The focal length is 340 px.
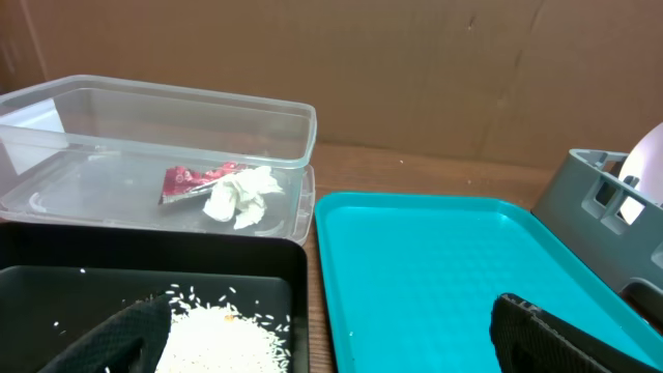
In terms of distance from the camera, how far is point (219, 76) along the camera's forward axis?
54.4cm

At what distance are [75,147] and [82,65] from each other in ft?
1.121

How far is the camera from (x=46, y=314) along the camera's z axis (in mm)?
253

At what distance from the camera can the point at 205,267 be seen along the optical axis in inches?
12.03

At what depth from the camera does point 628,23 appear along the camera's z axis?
1.745 feet

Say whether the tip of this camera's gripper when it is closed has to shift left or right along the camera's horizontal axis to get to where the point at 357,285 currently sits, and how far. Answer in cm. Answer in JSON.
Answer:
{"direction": "right", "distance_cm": 2.5}

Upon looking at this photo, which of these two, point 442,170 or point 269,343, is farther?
point 442,170

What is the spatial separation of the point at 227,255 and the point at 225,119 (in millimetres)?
215

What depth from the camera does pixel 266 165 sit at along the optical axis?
30.2cm

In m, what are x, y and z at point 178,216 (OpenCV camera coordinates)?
(-0.157, 0.029, 0.341)

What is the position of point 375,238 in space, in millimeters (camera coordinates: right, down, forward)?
(50, 60, 394)

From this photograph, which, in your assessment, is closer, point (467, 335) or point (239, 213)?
point (467, 335)

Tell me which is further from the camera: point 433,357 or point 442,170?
point 442,170

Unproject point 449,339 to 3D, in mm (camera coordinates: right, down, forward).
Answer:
(100, 130, 288)

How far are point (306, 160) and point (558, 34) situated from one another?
503mm

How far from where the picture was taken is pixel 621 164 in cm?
47.4

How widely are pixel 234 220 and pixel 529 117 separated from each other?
21.59 inches

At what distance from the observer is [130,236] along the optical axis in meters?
0.287

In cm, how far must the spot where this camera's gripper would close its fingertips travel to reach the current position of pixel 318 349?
19.3

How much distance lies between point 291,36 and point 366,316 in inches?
16.64

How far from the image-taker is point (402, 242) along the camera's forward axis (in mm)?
393

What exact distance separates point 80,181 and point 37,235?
0.058m

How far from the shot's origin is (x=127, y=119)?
17.68 inches

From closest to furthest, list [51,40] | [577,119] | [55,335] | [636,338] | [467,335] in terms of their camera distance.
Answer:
[55,335] → [467,335] → [636,338] → [51,40] → [577,119]

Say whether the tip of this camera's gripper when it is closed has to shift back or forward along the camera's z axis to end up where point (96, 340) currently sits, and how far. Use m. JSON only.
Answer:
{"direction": "back", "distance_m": 0.029}

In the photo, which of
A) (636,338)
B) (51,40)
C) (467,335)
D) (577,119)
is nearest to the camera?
(467,335)

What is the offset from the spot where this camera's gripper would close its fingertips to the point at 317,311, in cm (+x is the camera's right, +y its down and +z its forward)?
(-1.3, 7.5, 20.1)
